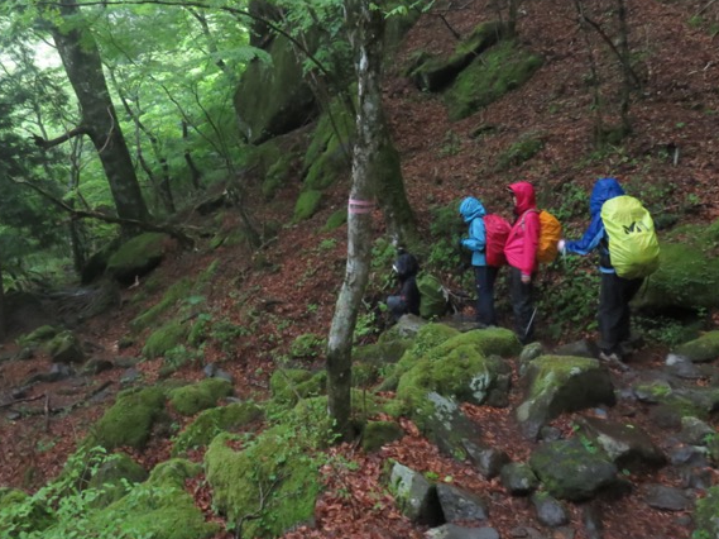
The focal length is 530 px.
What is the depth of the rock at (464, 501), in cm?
355.9
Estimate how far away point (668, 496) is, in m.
3.619
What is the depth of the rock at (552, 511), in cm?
357.4
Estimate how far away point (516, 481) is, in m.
3.860
